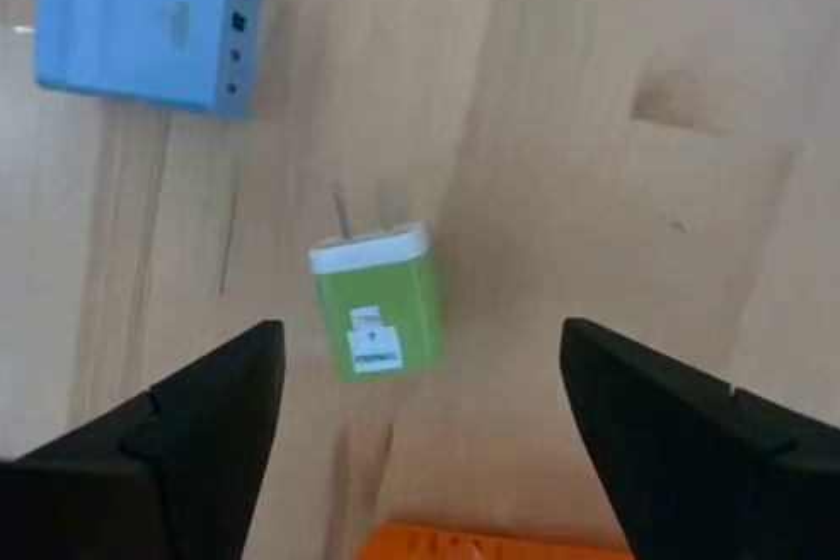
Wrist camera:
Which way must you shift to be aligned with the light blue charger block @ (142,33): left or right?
Left
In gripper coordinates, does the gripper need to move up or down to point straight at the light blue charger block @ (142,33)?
Up
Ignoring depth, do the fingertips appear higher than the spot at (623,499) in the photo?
Yes
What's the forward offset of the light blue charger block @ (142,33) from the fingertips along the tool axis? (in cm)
About 6 cm
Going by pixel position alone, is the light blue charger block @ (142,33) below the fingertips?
No
